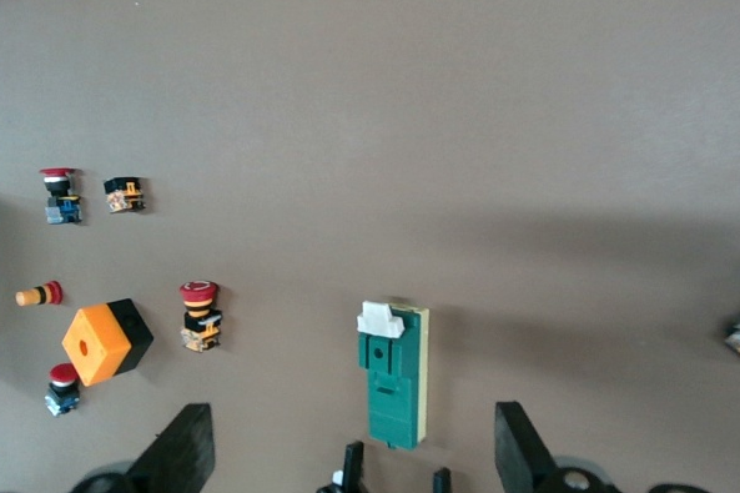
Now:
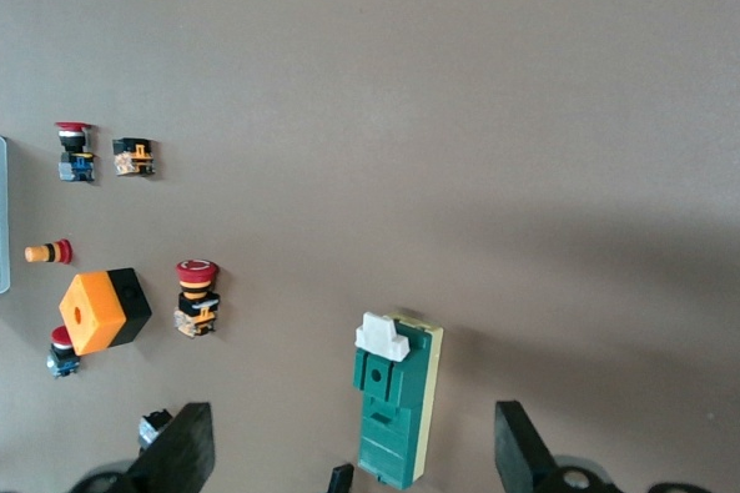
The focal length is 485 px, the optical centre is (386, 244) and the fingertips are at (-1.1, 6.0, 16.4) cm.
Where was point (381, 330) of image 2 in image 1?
[379, 313]
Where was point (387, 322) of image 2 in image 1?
[383, 306]
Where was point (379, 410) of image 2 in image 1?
[383, 384]
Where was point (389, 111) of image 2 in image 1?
[365, 132]
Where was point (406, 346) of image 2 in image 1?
[401, 325]
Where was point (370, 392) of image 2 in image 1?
[374, 369]
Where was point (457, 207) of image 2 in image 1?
[432, 208]
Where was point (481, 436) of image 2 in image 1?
[473, 394]
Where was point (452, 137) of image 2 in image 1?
[422, 150]
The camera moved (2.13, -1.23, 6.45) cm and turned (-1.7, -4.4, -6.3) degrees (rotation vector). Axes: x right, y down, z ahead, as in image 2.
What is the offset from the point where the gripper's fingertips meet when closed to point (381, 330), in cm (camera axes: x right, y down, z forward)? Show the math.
Same point in image 1: (379, 313)
Lens distortion: small
With the camera's turn undone = (379, 313) rotated by (1.7, 4.4, 6.3) degrees = (409, 299)
Shift in y = 299 - 330 = -31 px
Pixels from centre = 299 - 244 = 55 px
Depth = (focal length · move down - pixels from centre · move ahead) / shift = (485 · (-1.23) - 55 · 6.45) / (-31) = (-596.55 - 354.75) / (-31) = -951.3 / (-31) = 30.7 cm
Right of the camera = (x - centre x) · depth / focal length = (381 - 386) · 30.7 / 485 = -0.3 cm
Down from the camera = (y - centre y) · depth / focal length = (330 - 244) · 30.7 / 485 = 5.4 cm
From the fingertips = (right, down, depth) - fingertips = (-0.3, 5.4, 30.7) - (-1.1, 6.0, 16.4) = (0.8, -0.6, 14.3) cm
Is that point where the fingertips would close? no
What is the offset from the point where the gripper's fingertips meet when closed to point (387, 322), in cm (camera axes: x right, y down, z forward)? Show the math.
Same point in image 1: (383, 306)
Lens distortion: small
With the camera's turn undone = (383, 306) rotated by (1.7, 4.4, 6.3) degrees = (414, 293)
Shift in y = 293 - 322 = -29 px
Pixels from centre = 293 - 244 = 49 px
Depth = (focal length · move down - pixels from centre · move ahead) / shift = (485 · (-1.23) - 49 · 6.45) / (-29) = (-596.55 - 316.05) / (-29) = -912.6 / (-29) = 31.5 cm
Right of the camera = (x - centre x) · depth / focal length = (387 - 386) · 31.5 / 485 = 0.1 cm
Down from the camera = (y - centre y) · depth / focal length = (322 - 244) · 31.5 / 485 = 5.1 cm
From the fingertips = (right, down, depth) - fingertips = (0.1, 5.1, 31.5) - (-1.1, 6.0, 16.4) = (1.2, -0.9, 15.1) cm
Is that point where the fingertips would close? no
